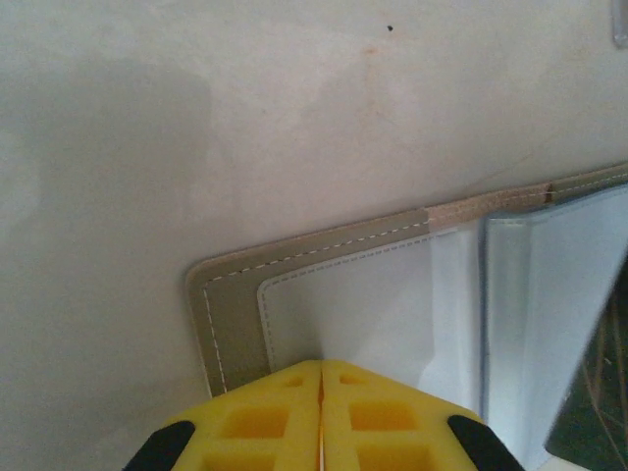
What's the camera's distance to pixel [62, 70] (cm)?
Approximately 6 cm
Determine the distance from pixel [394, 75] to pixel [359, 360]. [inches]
Approximately 3 in
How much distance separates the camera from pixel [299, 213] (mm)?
Approximately 84 mm
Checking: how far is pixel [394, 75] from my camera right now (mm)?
Approximately 85 mm
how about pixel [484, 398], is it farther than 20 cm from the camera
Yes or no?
No
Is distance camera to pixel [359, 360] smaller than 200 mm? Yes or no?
Yes
